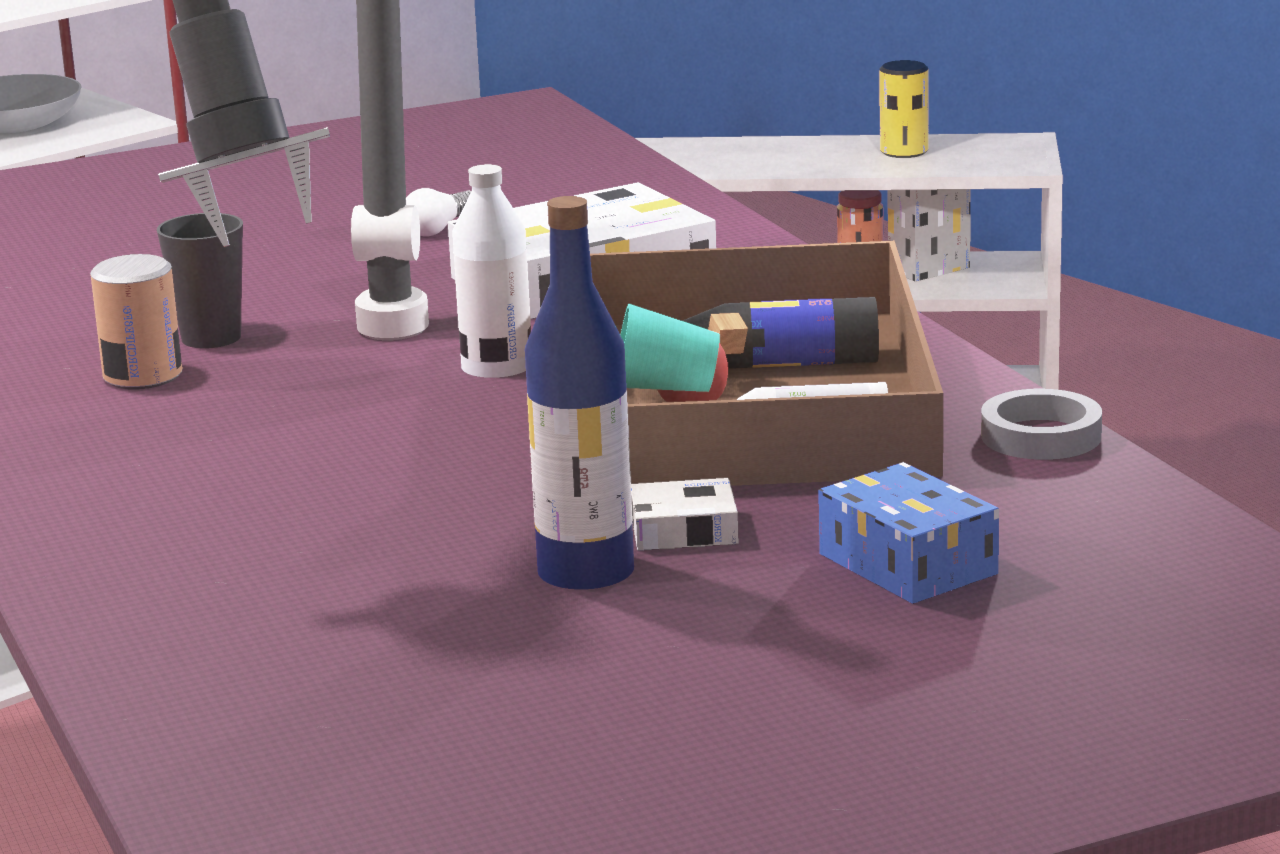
**what depth is the spot at pixel (623,249) at
Measure in m.**
2.8 meters

**what depth is the block at pixel (729,331) at
Measure in m.**
2.5 meters

**Of the bottle at pixel (803,332) and the bulb at pixel (436,208), is the latter farther from the camera? Return a boolean.**
True

**Estimate, in the real 3D scene, the distance from the box at pixel (684,514) to the bulb at pixel (436,208). Measure in m.**
0.8 meters

